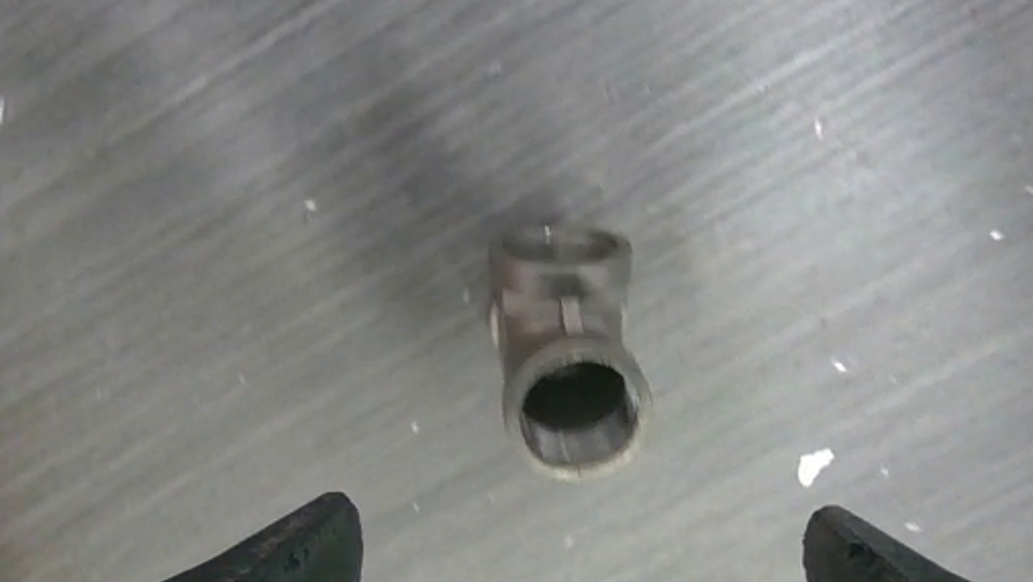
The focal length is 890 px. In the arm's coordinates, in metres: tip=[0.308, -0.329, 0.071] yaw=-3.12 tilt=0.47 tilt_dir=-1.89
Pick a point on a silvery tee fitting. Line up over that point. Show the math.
Silvery tee fitting: at (576, 397)
Going straight down, the gripper lands at: (540, 397)
Offset right in the image ≈ 0.002 m
Offset up in the image ≈ 0.016 m
Image right, in the arm's axes = (cos(yaw), sin(yaw)) = (cos(-3.12), sin(-3.12)) = (-1.000, -0.022)
Image up, in the arm's axes = (-sin(yaw), cos(yaw)) = (0.022, -1.000)
Move = offset right × image right + offset up × image up = 0.002 × (-1.000, -0.022) + 0.016 × (0.022, -1.000) = (-0.002, -0.016) m
Goal = tip + move = (0.308, -0.329) + (-0.002, -0.016) = (0.306, -0.345) m
Distance to move = √((-0.002)² + (-0.016)²) = 0.016 m
Lined up before moving (within 0.02 m)? 0.016 < 0.02, so yes
